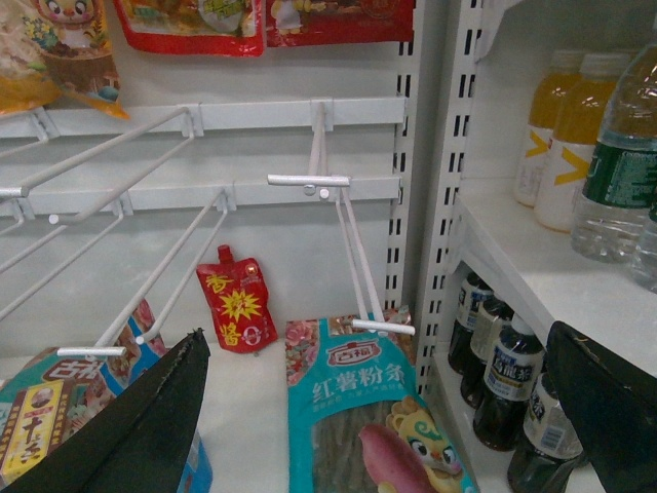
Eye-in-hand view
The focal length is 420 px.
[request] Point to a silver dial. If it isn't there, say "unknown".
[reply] unknown
